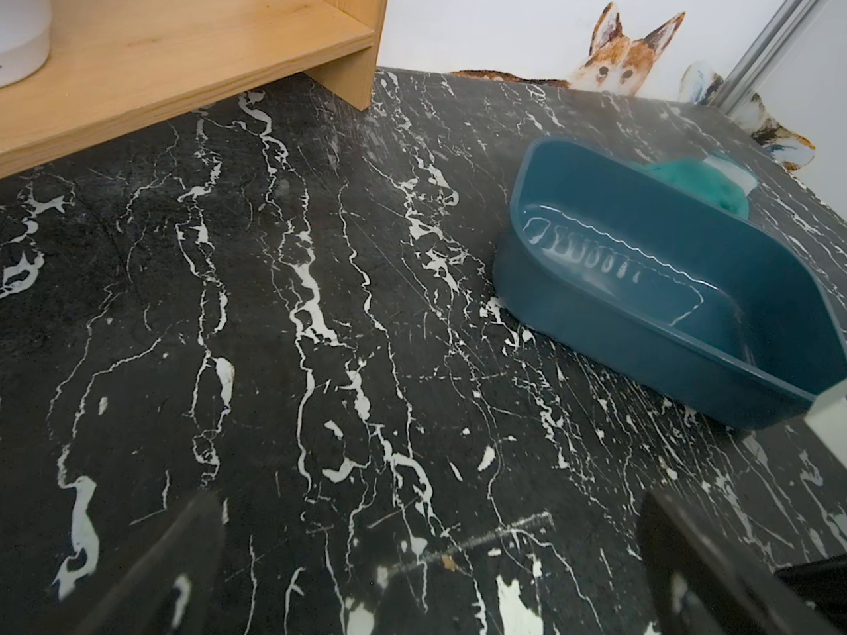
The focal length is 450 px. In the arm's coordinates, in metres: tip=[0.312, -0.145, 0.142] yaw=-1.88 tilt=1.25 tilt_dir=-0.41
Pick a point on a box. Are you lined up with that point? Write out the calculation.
Box: at (671, 287)
Spot straight below the gripper: (344, 614)
Gap right in the picture ≈ 0.256 m
Gap up in the picture ≈ 0.224 m
Picture right, in the arm's axes = (cos(yaw), sin(yaw)) = (cos(-1.88), sin(-1.88)) = (-0.304, -0.953)
Picture up, in the arm's axes = (-sin(yaw), cos(yaw)) = (0.953, -0.304)
Move = gap right × picture right + gap up × picture up = 0.256 × (-0.304, -0.953) + 0.224 × (0.953, -0.304) = (0.136, -0.312) m
New position = tip + move = (0.312, -0.145) + (0.136, -0.312) = (0.448, -0.457) m
Length of the move = √(0.136² + (-0.312)²) = 0.340 m
Lined up (within 0.02 m)? 0.340 ≥ 0.02, so no
